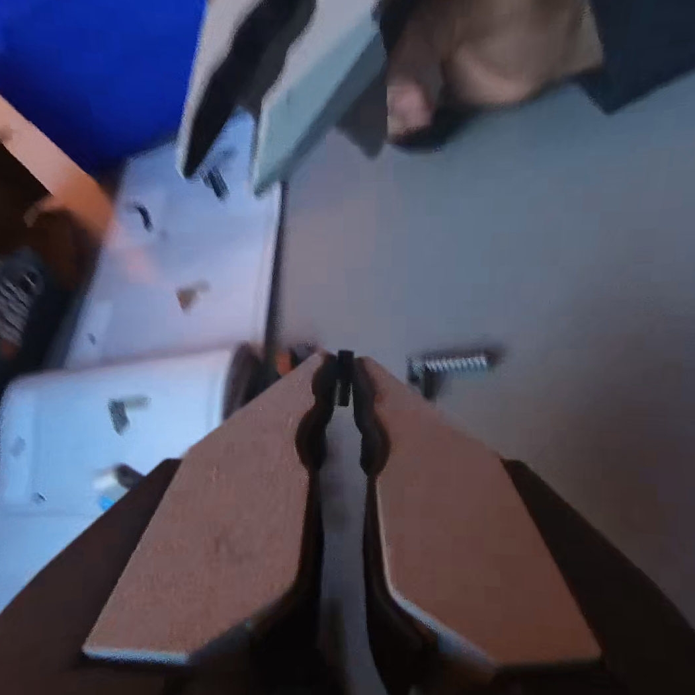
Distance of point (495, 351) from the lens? It's roughly 22 centimeters from the lens.
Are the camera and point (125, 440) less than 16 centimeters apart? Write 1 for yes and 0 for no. 0
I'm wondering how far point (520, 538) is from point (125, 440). I get 20 centimeters.
